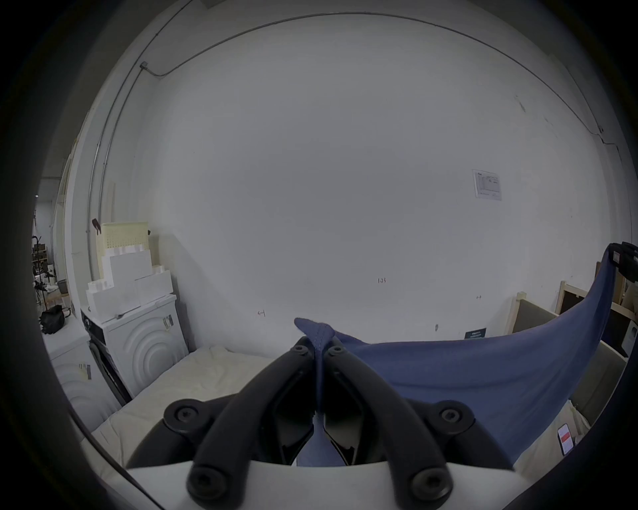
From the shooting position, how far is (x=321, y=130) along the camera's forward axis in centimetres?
82.1

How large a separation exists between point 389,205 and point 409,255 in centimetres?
25.8

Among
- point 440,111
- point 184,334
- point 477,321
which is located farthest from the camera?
point 184,334

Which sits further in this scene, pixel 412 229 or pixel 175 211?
pixel 175 211

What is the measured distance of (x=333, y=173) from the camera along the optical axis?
845 millimetres

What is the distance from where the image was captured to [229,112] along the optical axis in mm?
866

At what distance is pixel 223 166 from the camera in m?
0.918

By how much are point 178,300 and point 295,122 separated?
1.398 meters

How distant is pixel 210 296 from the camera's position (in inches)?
40.81

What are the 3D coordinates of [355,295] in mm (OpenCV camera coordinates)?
(178, 194, 902)

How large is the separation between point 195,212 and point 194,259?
0.987ft

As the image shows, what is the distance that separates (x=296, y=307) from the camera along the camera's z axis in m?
0.954

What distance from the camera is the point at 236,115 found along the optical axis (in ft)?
2.836

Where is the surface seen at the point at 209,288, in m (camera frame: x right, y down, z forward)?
(-0.685, 0.205, 1.032)

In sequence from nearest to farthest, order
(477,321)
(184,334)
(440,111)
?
(440,111), (477,321), (184,334)

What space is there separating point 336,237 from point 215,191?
74.8 cm

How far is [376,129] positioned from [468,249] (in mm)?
779

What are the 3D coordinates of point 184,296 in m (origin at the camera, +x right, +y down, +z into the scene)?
(-0.938, 0.284, 1.078)

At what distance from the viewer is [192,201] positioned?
0.979 metres

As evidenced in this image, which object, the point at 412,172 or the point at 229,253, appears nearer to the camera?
the point at 412,172

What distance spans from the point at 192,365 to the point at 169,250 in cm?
78.5

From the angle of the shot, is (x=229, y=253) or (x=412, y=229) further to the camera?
(x=229, y=253)

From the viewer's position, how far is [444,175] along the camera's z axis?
2.510ft
